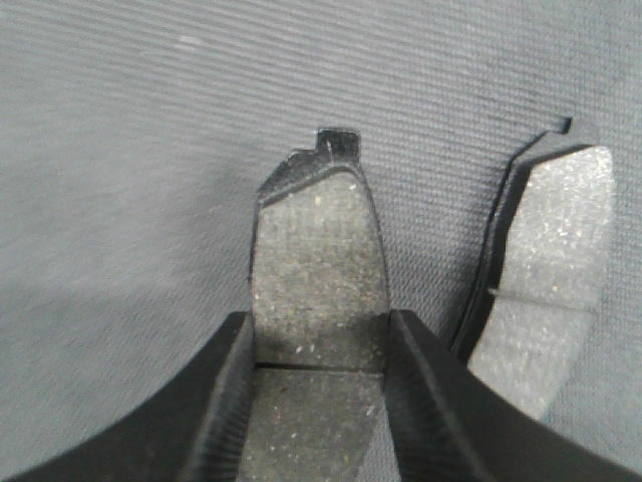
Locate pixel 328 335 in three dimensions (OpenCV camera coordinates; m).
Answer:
(0.002, 0.027, 0.121)

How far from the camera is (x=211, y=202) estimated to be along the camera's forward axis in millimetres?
160

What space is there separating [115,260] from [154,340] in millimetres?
30

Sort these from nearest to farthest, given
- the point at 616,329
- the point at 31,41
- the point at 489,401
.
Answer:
the point at 489,401
the point at 31,41
the point at 616,329

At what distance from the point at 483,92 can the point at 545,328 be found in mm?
79

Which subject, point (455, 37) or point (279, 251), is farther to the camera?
point (455, 37)

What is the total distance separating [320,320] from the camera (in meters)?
0.121

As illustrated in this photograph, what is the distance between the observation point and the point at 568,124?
165mm

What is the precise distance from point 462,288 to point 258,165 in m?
0.081

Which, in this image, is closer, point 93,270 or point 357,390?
point 357,390

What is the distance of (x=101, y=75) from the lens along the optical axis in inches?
5.96

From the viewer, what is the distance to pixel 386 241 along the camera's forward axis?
0.549ft

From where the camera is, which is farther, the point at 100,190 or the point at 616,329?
the point at 616,329

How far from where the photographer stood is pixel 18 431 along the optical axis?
168 mm

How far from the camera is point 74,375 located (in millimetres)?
166

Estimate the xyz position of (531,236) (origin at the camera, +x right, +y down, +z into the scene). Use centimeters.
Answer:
(6.6, 0.4, 15.7)

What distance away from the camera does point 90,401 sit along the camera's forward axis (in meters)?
0.168

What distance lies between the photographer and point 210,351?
0.327 ft

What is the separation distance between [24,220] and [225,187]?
0.063m

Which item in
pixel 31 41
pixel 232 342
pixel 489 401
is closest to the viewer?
pixel 489 401

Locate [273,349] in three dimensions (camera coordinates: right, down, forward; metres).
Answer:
(-0.011, 0.030, 0.121)

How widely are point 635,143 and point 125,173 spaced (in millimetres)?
168

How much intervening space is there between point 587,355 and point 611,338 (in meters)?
0.011
